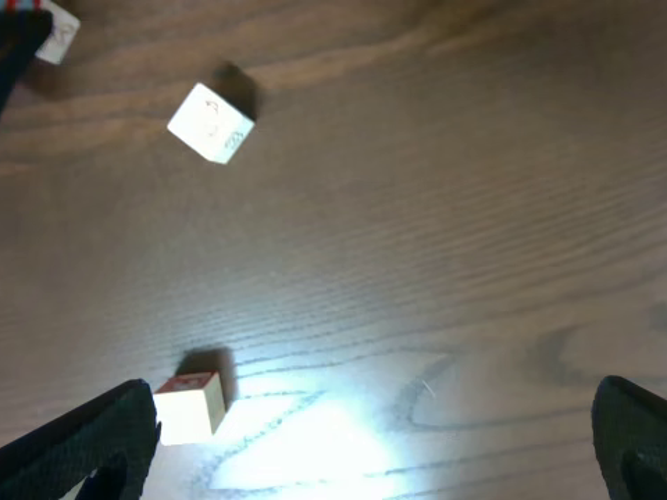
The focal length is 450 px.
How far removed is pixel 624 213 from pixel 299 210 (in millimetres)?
197

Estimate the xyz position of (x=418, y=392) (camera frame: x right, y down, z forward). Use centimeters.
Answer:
(5.4, 9.0, 28.1)

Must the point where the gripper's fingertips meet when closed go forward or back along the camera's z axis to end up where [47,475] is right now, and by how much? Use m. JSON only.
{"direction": "back", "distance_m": 0.022}

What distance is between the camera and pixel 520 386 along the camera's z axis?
275 millimetres

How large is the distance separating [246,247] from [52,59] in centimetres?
15.7

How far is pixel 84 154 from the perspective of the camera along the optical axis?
28.2cm

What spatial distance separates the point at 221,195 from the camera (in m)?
0.278

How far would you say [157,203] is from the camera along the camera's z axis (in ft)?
0.925

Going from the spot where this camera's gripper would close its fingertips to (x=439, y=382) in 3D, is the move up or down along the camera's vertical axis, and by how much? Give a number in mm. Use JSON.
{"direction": "down", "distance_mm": 49}

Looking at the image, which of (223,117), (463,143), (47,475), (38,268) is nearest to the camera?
(47,475)

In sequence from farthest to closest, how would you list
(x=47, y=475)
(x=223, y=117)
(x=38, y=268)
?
(x=38, y=268) > (x=223, y=117) > (x=47, y=475)

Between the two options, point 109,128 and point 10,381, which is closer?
point 109,128

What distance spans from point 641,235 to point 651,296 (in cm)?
3.9

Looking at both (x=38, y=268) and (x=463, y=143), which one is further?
(x=38, y=268)

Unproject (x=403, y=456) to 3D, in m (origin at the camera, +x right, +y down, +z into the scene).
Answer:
(0.045, 0.132, 0.286)

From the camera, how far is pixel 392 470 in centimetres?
28.8

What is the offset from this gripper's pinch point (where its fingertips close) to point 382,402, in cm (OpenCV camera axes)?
(2.5, 6.2, 18.9)

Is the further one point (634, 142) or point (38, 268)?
point (38, 268)

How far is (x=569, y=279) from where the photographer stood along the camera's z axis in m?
0.266

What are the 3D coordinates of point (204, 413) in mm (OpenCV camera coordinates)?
(-72, 93, 261)

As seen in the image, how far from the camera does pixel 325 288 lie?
0.279m

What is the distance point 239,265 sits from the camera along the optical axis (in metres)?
0.282

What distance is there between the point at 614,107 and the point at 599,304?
0.391 ft

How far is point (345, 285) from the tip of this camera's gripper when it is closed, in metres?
0.184

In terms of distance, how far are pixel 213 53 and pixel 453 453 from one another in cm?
28.7

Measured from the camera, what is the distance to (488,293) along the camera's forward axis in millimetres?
271

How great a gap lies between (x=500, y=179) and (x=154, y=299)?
22.4 centimetres
